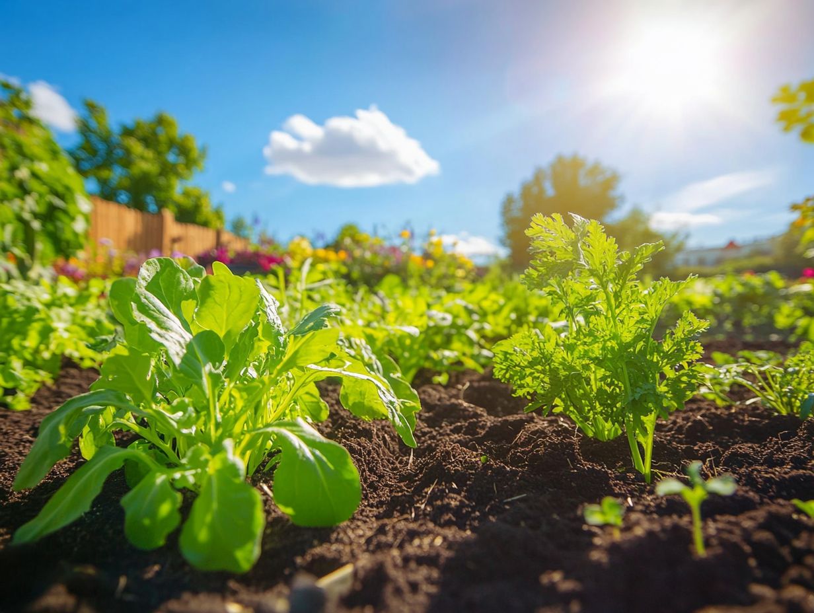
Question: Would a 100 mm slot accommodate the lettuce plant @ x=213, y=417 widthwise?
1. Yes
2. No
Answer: 2

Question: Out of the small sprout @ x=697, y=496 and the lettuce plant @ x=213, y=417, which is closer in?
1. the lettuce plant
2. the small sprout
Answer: 2

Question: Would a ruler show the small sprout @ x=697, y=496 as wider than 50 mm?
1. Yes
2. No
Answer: 2

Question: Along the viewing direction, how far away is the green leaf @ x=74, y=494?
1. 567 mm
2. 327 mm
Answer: 2

